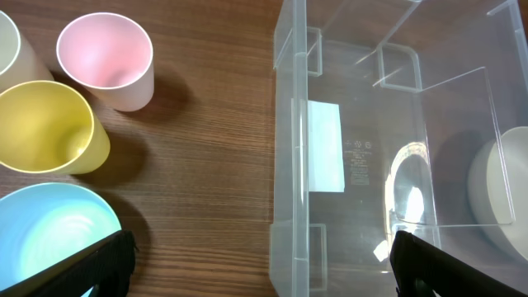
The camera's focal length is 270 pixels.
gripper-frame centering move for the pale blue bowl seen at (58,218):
left: 0.208 m, down: 0.108 m
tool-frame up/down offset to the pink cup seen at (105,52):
up: 0.041 m
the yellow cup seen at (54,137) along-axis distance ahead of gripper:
0.178 m
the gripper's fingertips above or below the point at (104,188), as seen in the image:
below
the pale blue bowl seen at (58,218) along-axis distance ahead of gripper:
0.138 m
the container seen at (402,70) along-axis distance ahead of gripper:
0.360 m
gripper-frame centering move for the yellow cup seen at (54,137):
left: 0.215 m, down: 0.036 m
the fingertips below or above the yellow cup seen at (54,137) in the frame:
below
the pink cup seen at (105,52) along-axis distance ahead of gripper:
0.221 m
